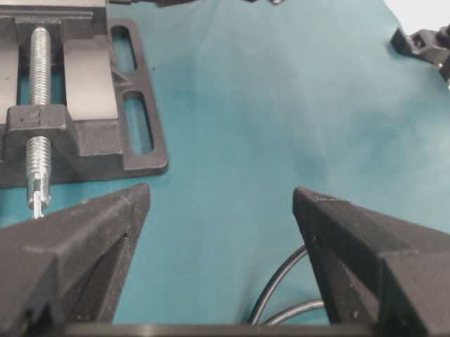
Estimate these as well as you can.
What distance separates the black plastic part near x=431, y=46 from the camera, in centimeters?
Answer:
Looks like 48.7 cm.
